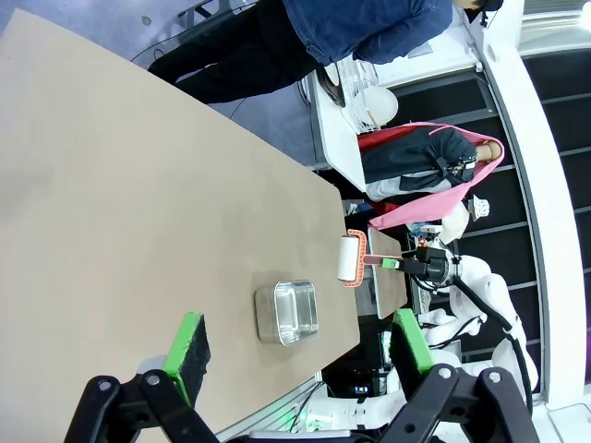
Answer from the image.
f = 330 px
ok so the table at 121,184 and point 339,53, which one is further away from the camera in this shot
point 339,53
ok so point 126,309 and the pan at 286,313, which one is further away from the camera in this shot
the pan at 286,313
ok so point 560,88 and the lint roller at 351,260, which one is further away from the camera in this shot
point 560,88
ok so point 37,171 and point 162,27, which one is further away from the camera in this shot
point 162,27
ok so point 309,425 and point 419,215, which one is further away from the camera in this shot
point 419,215
